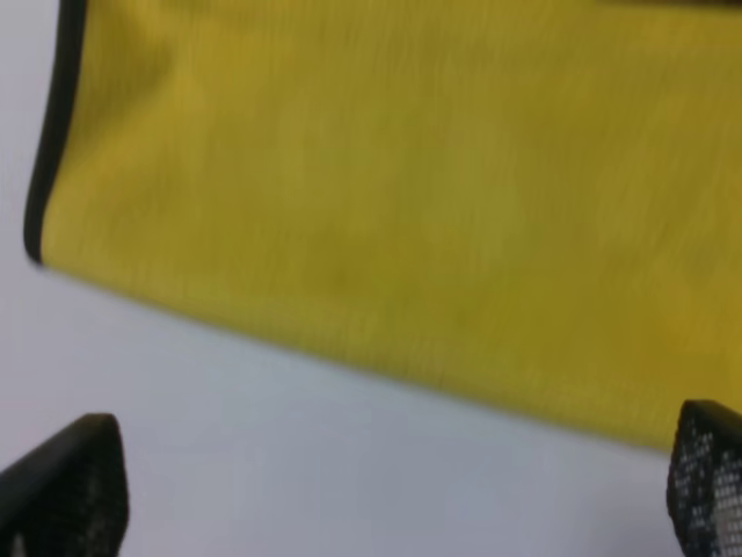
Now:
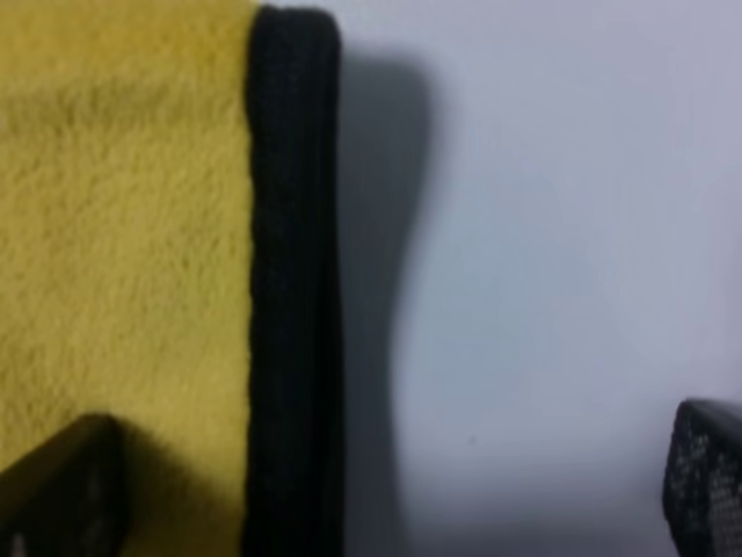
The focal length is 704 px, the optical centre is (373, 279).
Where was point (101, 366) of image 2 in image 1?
[692, 217]
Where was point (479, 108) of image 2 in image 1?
out of view
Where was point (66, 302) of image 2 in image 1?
[683, 185]
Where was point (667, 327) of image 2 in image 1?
out of view
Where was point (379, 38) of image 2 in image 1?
out of view
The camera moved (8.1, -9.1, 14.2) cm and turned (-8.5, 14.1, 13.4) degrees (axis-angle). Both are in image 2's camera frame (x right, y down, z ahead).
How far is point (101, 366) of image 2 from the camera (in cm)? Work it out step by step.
Same point in image 1: (692, 217)
Lens distortion: small
With the camera's turn undone = (692, 217) rotated by (8.5, -14.1, -13.4) degrees = (475, 68)
Parallax in x = 475 - 101 = 374 px
Pixels from centre = 475 - 373 = 102 px
Depth = (focal length * move right - pixels from centre * move ahead) / parallax = (704 * 8.1 - 102 * 14.2) / 374 = (5702.4 - 1448.4) / 374 = 4254 / 374 = 11.4 cm
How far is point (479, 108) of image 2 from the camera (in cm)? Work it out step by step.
Same point in image 1: out of view, so can't triangulate
Estimated depth: about 11.9 cm
